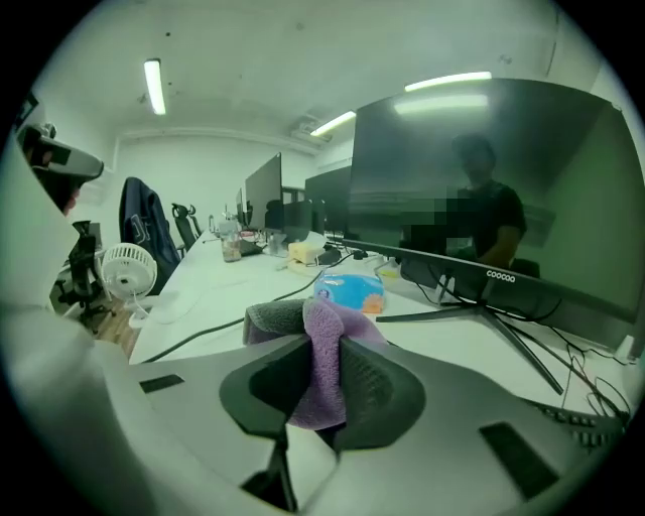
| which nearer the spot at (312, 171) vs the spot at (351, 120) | the spot at (351, 120) |
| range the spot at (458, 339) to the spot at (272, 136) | 15.5 feet |
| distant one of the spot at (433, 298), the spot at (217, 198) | the spot at (217, 198) |
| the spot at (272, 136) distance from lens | 10.4 feet |
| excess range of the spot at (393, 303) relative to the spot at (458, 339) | 0.4 feet |
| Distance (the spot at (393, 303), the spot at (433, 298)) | 0.4 feet |
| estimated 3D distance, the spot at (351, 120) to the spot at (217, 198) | 12.4 feet |
